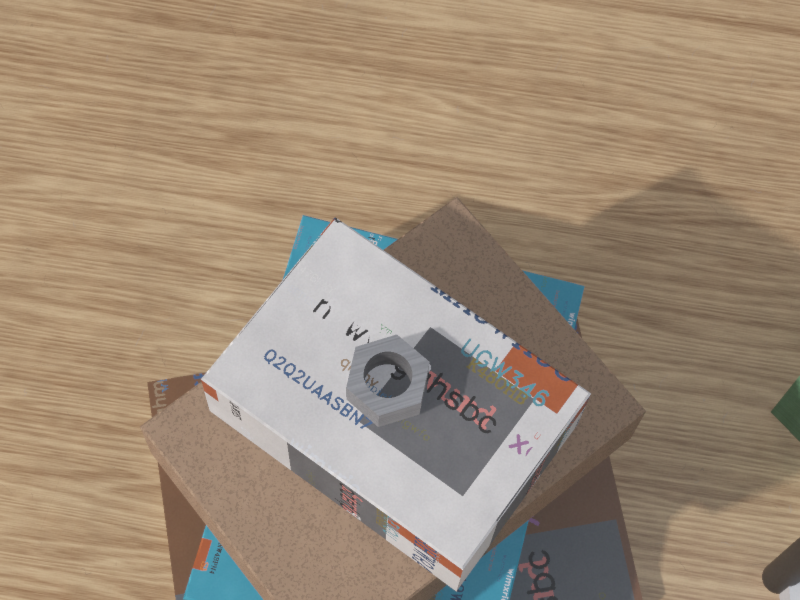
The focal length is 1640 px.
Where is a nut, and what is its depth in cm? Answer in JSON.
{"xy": [394, 356], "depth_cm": 55.8}
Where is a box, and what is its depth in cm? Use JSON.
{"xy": [414, 462], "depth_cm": 55.5}
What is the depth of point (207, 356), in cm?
71.7
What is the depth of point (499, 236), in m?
0.74
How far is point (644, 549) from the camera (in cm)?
69.1
